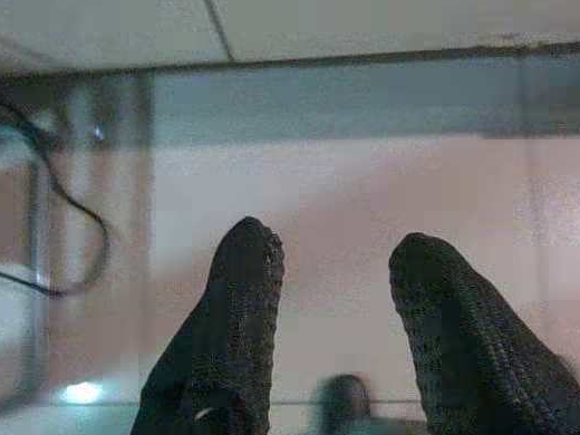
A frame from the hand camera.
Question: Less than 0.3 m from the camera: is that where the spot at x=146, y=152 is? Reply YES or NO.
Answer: NO

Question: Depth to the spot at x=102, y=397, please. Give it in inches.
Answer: The spot at x=102, y=397 appears at a camera distance of 24 in.

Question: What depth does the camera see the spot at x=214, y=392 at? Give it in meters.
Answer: The z-distance from the camera to the spot at x=214, y=392 is 0.06 m.

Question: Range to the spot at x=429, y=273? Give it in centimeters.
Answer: Relative to the camera, the spot at x=429, y=273 sits at a depth of 8 cm.

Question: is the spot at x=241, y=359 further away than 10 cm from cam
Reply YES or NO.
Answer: NO

